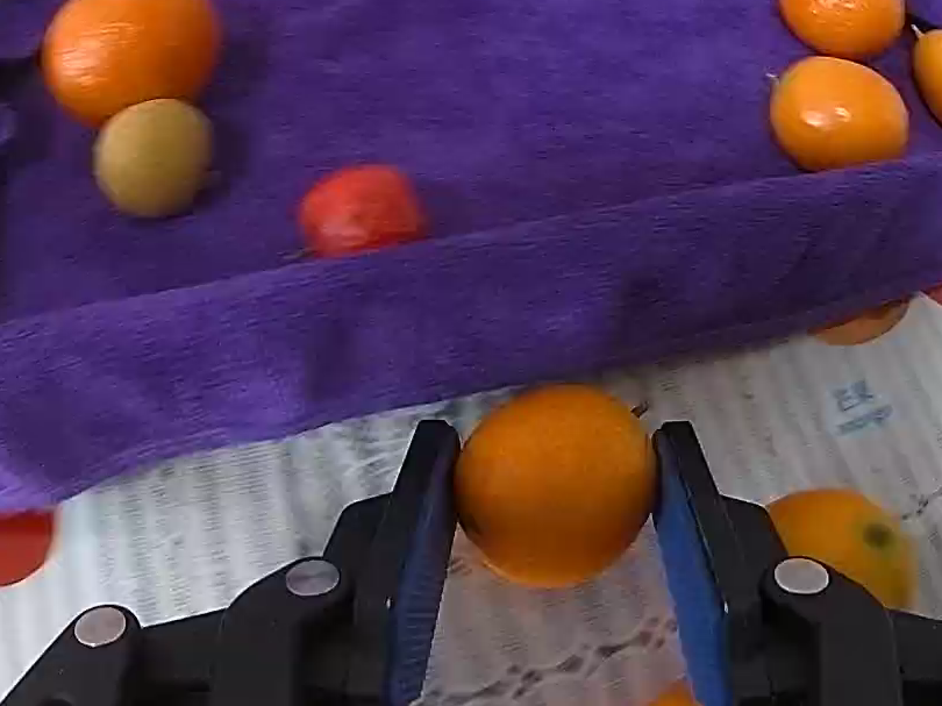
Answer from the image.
- Suppose a straight sweep across the picture passes the greenish-brown fruit @ [154, 157] and then the small red fruit @ [359, 209]. Does it end on the left or right side?
= right
- If the arm must approach the greenish-brown fruit @ [154, 157] from the side without crossing over the small red fruit @ [359, 209] in the image, should it come from the right or left?
= left
- After applying np.flipud to the image, which would appear lower, the small orange @ [555, 485] or the small red fruit @ [359, 209]?
= the small red fruit
